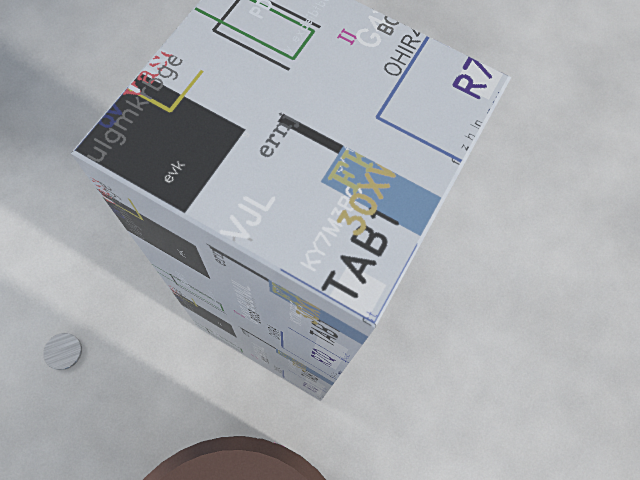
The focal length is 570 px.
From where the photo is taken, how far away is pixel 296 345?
6.92 inches

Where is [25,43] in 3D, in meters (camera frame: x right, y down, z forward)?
(-0.180, -0.120, 0.346)

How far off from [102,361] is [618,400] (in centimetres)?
26.4

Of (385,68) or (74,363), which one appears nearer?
(385,68)

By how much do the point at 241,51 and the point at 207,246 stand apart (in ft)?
0.15

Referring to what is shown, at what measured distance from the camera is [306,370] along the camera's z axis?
0.697 ft

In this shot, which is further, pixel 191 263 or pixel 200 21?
pixel 191 263

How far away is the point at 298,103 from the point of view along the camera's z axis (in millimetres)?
125

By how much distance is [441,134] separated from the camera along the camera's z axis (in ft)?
0.41

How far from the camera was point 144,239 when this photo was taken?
0.16 metres

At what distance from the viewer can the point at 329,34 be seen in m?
0.13

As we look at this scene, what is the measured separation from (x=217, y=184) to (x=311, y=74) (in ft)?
0.11

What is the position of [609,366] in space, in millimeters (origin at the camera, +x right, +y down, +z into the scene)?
(152, 67, 297)

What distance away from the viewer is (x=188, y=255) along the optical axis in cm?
14.5

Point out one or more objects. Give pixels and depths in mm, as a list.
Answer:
- coin (62, 351): 282 mm

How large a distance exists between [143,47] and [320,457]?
261mm

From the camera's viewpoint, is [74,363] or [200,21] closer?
[200,21]

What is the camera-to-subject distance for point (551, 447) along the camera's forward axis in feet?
0.92
